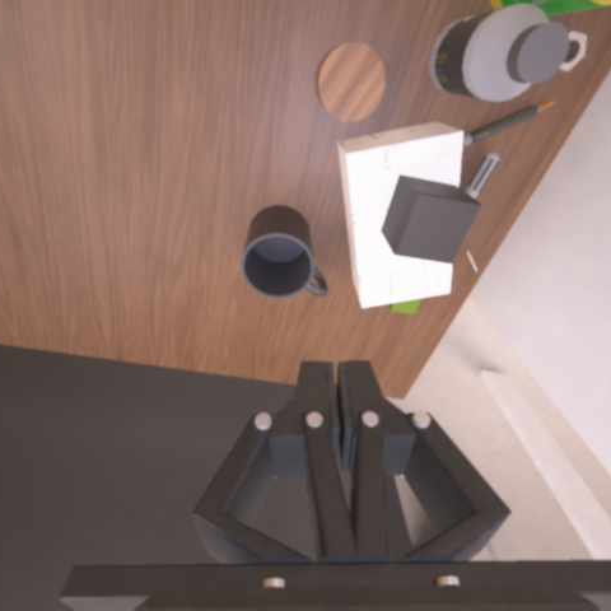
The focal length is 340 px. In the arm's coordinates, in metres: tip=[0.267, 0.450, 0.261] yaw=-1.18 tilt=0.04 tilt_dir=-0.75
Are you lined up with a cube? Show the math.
Cube: at (428, 219)
Going straight down, the gripper lands at: (304, 179)
Offset right in the picture ≈ 0.092 m
Offset up in the picture ≈ -0.001 m
Picture right, in the arm's axes = (cos(yaw), sin(yaw)) = (cos(-1.18), sin(-1.18)) = (0.381, -0.925)
Picture up, in the arm's axes = (-sin(yaw), cos(yaw)) = (0.925, 0.381)
Move = offset right × picture right + offset up × picture up = 0.092 × (0.381, -0.925) + (-0.001) × (0.925, 0.381) = (0.034, -0.085) m
Goal = tip + move = (0.267, 0.450) + (0.034, -0.085) = (0.301, 0.365) m
Distance to move = √(0.034² + (-0.085)²) = 0.092 m
Lined up (within 0.02 m)? 0.092 ≥ 0.02, so no
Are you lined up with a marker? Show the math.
Marker: at (504, 124)
Going straight down, the gripper lands at: (304, 179)
Offset right in the picture ≈ 0.194 m
Offset up in the picture ≈ 0.050 m
Picture right, in the arm's axes = (cos(yaw), sin(yaw)) = (cos(-1.18), sin(-1.18)) = (0.381, -0.925)
Picture up, in the arm's axes = (-sin(yaw), cos(yaw)) = (0.925, 0.381)
Move = offset right × picture right + offset up × picture up = 0.194 × (0.381, -0.925) + 0.050 × (0.925, 0.381) = (0.120, -0.160) m
Goal = tip + move = (0.267, 0.450) + (0.120, -0.160) = (0.387, 0.290) m
Distance to move = √(0.120² + (-0.160)²) = 0.200 m
Lined up (within 0.02 m)? 0.200 ≥ 0.02, so no
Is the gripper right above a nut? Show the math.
Nut: at (574, 50)
Going straight down, the gripper lands at: (304, 179)
Offset right in the picture ≈ 0.240 m
Offset up in the picture ≈ 0.107 m
Picture right, in the arm's axes = (cos(yaw), sin(yaw)) = (cos(-1.18), sin(-1.18)) = (0.381, -0.925)
Picture up, in the arm's axes = (-sin(yaw), cos(yaw)) = (0.925, 0.381)
Move = offset right × picture right + offset up × picture up = 0.240 × (0.381, -0.925) + 0.107 × (0.925, 0.381) = (0.190, -0.181) m
Goal = tip + move = (0.267, 0.450) + (0.190, -0.181) = (0.457, 0.269) m
Distance to move = √(0.190² + (-0.181)²) = 0.262 m
Lined up (within 0.02 m)? 0.262 ≥ 0.02, so no
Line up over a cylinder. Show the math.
Cylinder: at (350, 82)
Going straight down, the gripper lands at: (304, 179)
Offset right in the picture ≈ 0.036 m
Offset up in the picture ≈ 0.087 m
Picture right, in the arm's axes = (cos(yaw), sin(yaw)) = (cos(-1.18), sin(-1.18)) = (0.381, -0.925)
Picture up, in the arm's axes = (-sin(yaw), cos(yaw)) = (0.925, 0.381)
Move = offset right × picture right + offset up × picture up = 0.036 × (0.381, -0.925) + 0.087 × (0.925, 0.381) = (0.094, 0.000) m
Goal = tip + move = (0.267, 0.450) + (0.094, 0.000) = (0.361, 0.450) m
Distance to move = √(0.094² + 0.000²) = 0.094 m
Lined up to begin with (within 0.02 m)? 0.094 ≥ 0.02, so no
